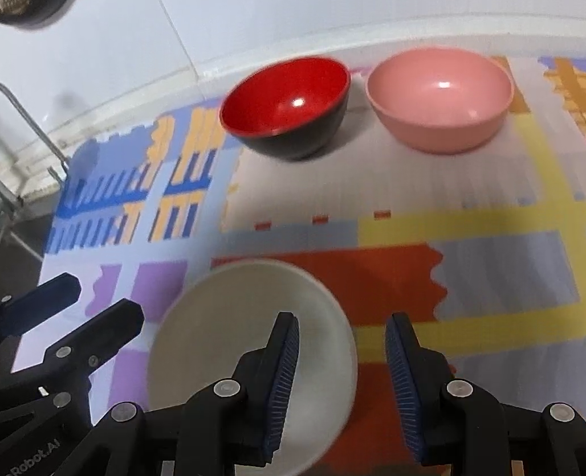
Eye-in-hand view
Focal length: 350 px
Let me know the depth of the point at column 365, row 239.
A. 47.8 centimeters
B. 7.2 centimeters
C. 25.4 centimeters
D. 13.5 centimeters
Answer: C.
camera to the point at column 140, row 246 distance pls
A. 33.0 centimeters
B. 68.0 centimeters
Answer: A.
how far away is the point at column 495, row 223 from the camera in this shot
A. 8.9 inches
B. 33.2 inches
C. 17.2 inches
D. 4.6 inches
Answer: A.
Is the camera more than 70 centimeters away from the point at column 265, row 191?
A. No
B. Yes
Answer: A.
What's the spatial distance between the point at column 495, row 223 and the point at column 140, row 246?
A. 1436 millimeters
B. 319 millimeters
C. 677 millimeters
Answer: B.
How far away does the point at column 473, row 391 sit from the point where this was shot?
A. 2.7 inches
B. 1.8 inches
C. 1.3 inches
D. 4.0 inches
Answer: A.
